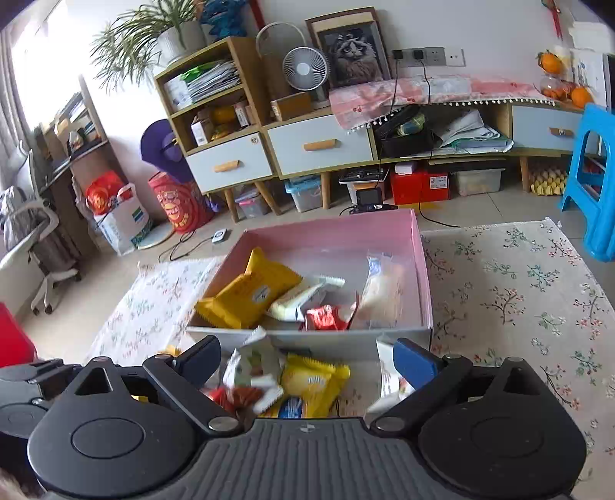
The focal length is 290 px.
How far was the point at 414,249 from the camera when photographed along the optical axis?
35.1 cm

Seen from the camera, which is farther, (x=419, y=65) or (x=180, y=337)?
(x=419, y=65)

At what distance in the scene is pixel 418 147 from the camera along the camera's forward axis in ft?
2.932

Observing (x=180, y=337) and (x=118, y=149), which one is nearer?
(x=180, y=337)

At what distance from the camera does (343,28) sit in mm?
830

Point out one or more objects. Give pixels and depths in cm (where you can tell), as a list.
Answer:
- office chair (34,246)
- blue stool (592,180)
- pink box (418,246): 30.9 cm
- yellow packet (313,384): 22.7 cm
- white-green packet (253,362): 24.6 cm
- red packet (327,317): 26.6 cm

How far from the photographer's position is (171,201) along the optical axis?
4.306ft

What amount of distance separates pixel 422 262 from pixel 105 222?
1717 mm

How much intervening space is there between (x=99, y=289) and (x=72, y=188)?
738 mm

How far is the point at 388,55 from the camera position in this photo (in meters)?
0.886

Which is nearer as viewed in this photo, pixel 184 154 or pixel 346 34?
pixel 346 34

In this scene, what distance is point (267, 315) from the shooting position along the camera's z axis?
12.85 inches

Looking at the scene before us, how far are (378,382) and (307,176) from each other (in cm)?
108.2

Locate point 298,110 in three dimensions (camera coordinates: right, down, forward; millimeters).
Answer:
(-41, -588, 926)

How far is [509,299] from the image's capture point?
256 mm

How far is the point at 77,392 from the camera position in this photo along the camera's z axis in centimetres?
5.6

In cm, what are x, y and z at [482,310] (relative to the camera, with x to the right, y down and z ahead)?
(18.2, 4.1, 25.9)

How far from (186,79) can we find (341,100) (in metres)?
0.615
